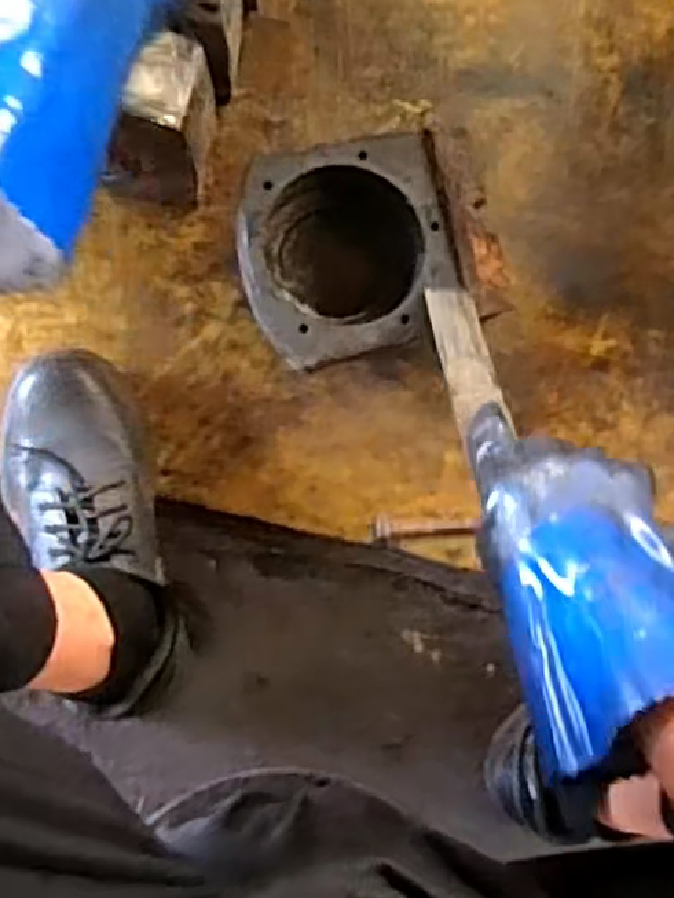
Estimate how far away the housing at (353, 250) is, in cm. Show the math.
Edge pixels: (244, 299), (492, 238)
Physical size: about 19.7 cm
Size in pixels = sqrt((492 - 244)^2 + (299 - 238)^2) = 255 px
Focal length: about 960 px
Distance from the camera = focal length * physical size / size in pixels = 960 * 19.7 / 255 = 74.2 cm
